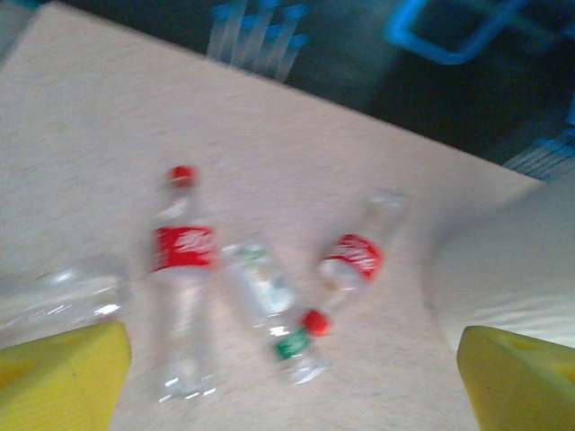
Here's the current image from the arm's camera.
**Question:** How far away from the fingertips is the red cap @ (316, 322), in centimetres? No need to be exact. Say it as you would aloud.
**Answer:** Thirty centimetres.

**Question:** Can you confirm the small bottle @ (350, 268) lies to the right of the end effector? Return a boolean.
**Answer:** True

**Question:** how far is the small bottle @ (350, 268) in front of gripper along the direction its pointing
[centimetres] No need to be exact. Say it as you would aloud.
**Answer:** Twenty-seven centimetres.

